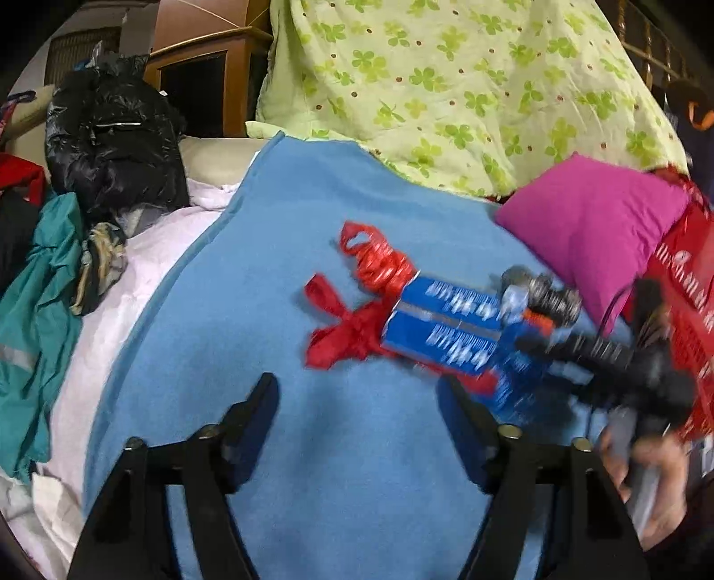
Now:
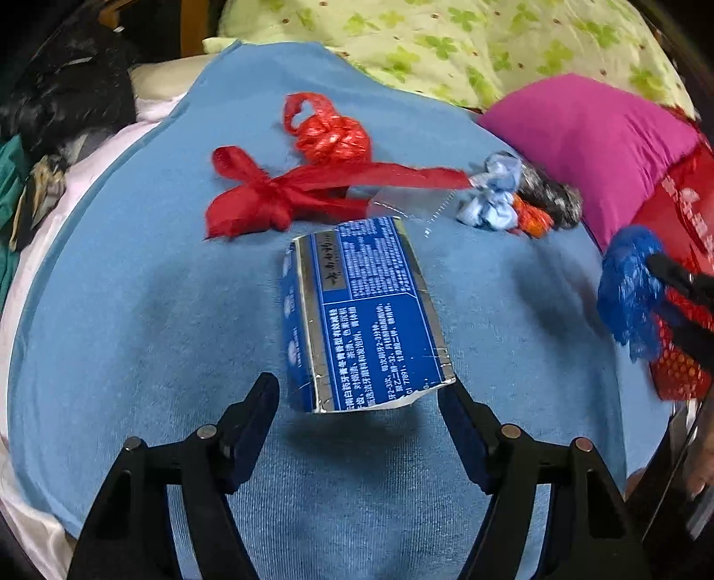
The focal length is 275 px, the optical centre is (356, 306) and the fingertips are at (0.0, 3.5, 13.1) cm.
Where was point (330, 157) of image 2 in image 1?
[386, 288]
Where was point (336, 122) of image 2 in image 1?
[390, 257]
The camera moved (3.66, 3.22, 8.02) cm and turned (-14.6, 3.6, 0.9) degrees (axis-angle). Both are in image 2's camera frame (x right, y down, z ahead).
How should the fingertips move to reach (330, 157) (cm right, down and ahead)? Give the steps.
Same point in image 1: (386, 288)
Lens distortion: too large to triangulate
Estimated depth ~ 21.3 cm
Right of the camera ~ -2.3 cm
Down from the camera ~ -13.0 cm
Offset = (right, down, depth) - fingertips = (-2.3, -13.0, 21.3) - (0.0, 3.5, 13.1) = (-2.3, -16.5, 8.2) cm
Between the fingers? no
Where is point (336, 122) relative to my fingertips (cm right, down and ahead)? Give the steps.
Same point in image 1: (390, 257)
Lens distortion: too large to triangulate
Estimated depth ~ 20.4 cm
Right of the camera ~ -1.8 cm
Down from the camera ~ -16.4 cm
Offset = (right, down, depth) - fingertips = (-1.8, -16.4, 20.4) - (0.0, 3.5, 13.1) = (-1.8, -19.9, 7.3) cm
Between the fingers? no
